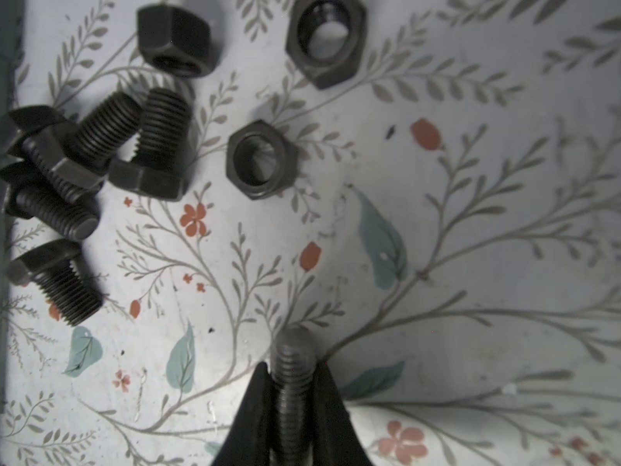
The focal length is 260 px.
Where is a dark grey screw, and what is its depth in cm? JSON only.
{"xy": [41, 266], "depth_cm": 10.6}
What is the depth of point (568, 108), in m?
0.067
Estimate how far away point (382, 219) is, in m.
0.083
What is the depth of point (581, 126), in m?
0.067
